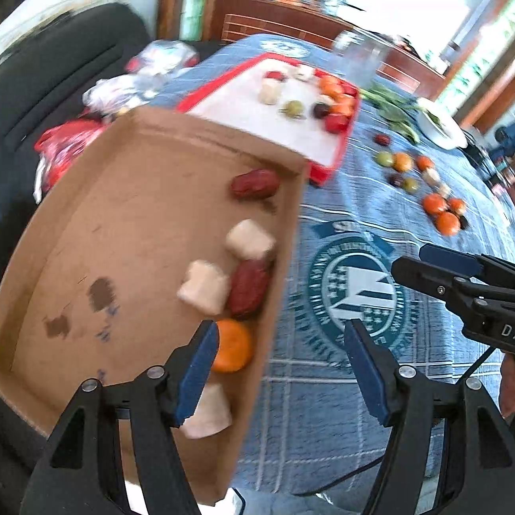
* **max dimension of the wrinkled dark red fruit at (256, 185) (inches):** 1.8
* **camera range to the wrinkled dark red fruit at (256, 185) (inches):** 8.4
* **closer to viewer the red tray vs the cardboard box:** cardboard box
